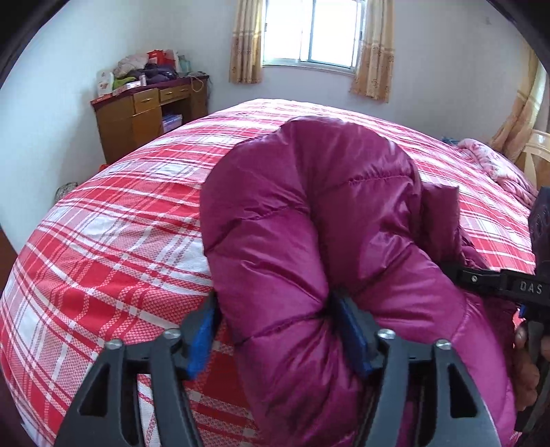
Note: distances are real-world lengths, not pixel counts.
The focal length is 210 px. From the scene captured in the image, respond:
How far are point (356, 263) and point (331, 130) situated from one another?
83mm

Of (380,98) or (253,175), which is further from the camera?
(380,98)

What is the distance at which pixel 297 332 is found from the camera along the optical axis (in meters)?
0.087

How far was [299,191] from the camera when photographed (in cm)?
11.5

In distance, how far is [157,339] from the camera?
68 millimetres

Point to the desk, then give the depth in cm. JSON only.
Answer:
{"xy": [138, 117], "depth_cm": 109.6}

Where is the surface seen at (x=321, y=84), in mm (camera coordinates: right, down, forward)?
(438, -1509, 1669)

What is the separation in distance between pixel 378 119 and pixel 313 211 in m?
1.333

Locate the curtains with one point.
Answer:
(373, 52)

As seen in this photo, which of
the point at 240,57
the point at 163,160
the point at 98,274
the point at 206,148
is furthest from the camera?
the point at 240,57

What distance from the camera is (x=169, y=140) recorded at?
16.69 inches

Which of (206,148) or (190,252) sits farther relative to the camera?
(206,148)

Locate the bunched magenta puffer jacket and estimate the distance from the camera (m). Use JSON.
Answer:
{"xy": [309, 224], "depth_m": 0.116}

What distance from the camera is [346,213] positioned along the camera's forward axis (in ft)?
0.364

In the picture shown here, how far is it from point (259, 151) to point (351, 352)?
0.114m

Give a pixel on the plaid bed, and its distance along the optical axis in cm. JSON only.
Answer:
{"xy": [113, 248], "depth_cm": 16.5}

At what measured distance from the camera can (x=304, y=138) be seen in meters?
0.120

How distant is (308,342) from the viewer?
8.5cm

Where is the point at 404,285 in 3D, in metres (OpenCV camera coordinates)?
(0.067, 0.026, 0.095)

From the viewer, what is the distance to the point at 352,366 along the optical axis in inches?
2.84

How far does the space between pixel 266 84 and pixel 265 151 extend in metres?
2.239
